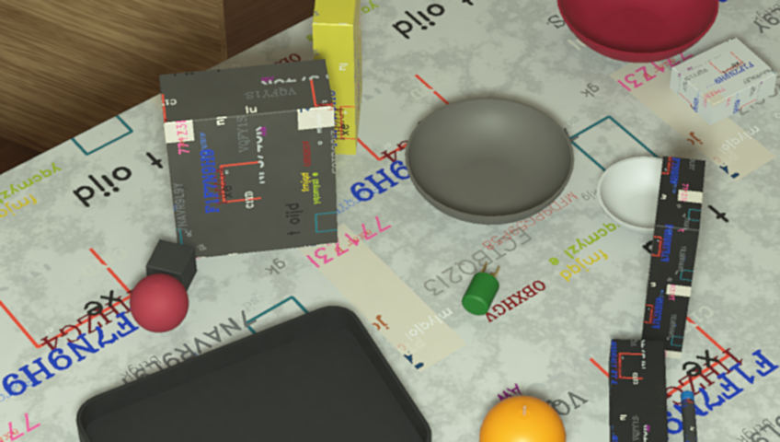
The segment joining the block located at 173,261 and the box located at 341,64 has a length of 0.25 m.
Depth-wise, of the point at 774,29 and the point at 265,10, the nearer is the point at 774,29.
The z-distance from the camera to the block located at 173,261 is 2.08 m.
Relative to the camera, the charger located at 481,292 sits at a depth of 2.06 m.
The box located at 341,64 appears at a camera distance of 2.13 m.
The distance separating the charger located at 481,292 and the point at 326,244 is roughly 0.17 m.
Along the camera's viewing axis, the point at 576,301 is 2.09 m out.
